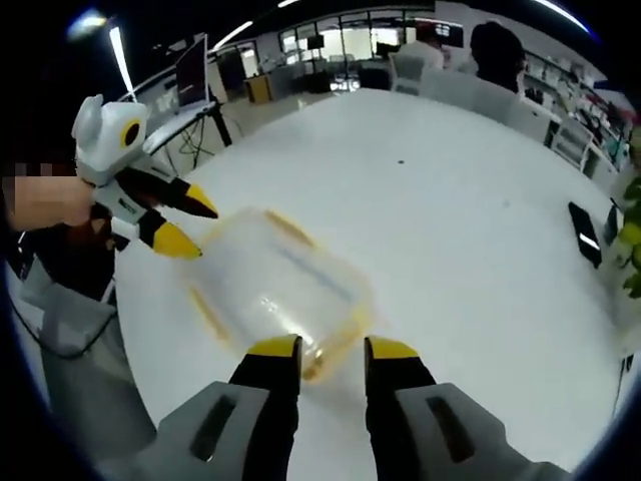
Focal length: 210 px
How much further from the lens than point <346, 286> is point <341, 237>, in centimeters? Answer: 4.2
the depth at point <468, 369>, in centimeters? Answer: 14.6
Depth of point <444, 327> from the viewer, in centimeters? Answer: 17.8
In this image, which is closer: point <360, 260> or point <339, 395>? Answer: point <339, 395>
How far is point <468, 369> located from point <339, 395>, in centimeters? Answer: 12.6
